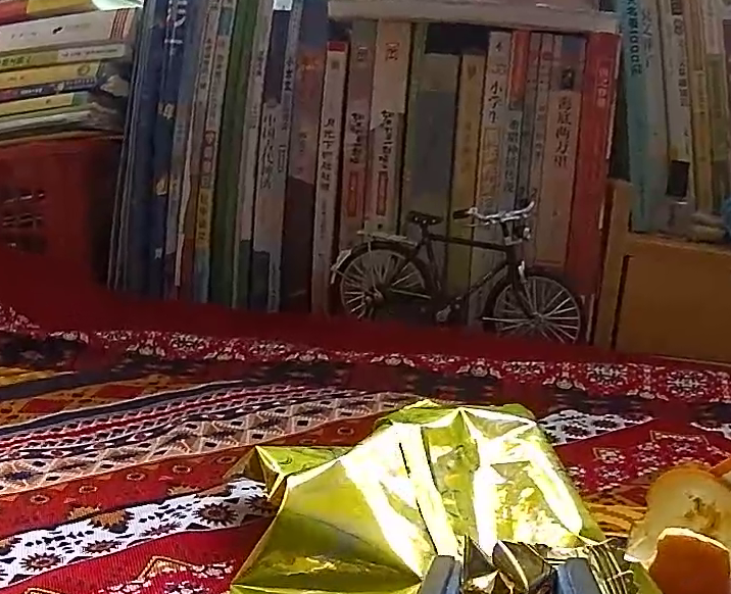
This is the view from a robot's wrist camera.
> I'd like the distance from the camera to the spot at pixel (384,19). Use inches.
I'd estimate 20.9 inches.
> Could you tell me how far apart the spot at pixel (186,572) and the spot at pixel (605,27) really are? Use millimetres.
That's roughly 445 millimetres.
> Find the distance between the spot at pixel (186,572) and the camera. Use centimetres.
Somewhere near 25.7 centimetres.
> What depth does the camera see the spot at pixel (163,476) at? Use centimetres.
32.5 centimetres.
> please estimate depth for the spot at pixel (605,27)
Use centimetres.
Approximately 50.2 centimetres.
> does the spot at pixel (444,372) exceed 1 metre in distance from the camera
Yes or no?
No
